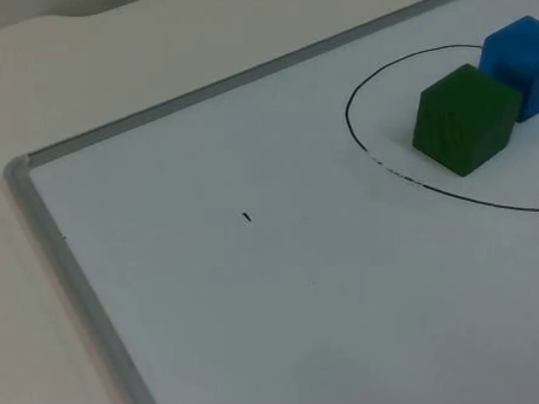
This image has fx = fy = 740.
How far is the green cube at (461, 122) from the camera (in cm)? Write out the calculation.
Actual size ~ 6.7 cm
Edges: (440, 162), (487, 76)
Apparent size = sqrt((487 - 440)**2 + (162 - 76)**2) = 98 px
Distance from the camera = focal length * actual size / apparent size = 740 * 6.7 / 98 = 50.6 cm
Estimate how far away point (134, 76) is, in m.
0.650
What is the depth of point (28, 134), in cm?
60.6
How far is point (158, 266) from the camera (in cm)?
50.3
